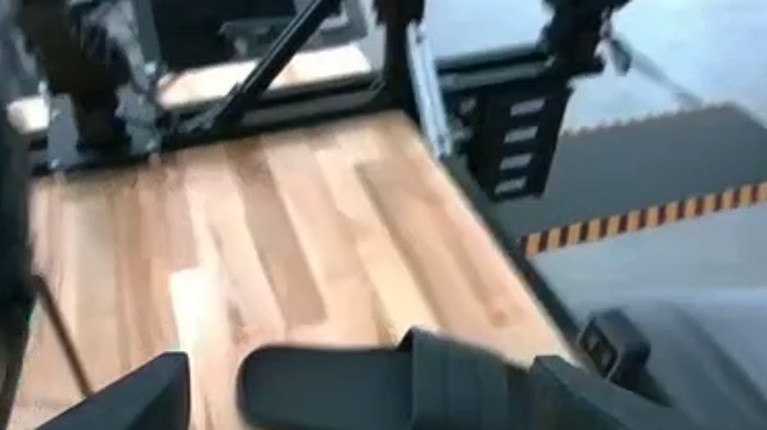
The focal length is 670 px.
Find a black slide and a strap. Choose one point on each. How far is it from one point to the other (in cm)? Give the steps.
Black slide: pixel (420, 402), depth ≈ 46.9 cm
Strap: pixel (457, 371), depth ≈ 48.2 cm
Offset in the image plane ≈ 3.5 cm
Depth offset = 48.2 - 46.9 = 1.3 cm
Total distance = √(offset in the image plane² + depth offset²) = √(3.5² + 1.3²) = 3.7 cm
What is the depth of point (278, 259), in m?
0.670
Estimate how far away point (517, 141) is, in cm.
93.2
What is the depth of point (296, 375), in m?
0.534
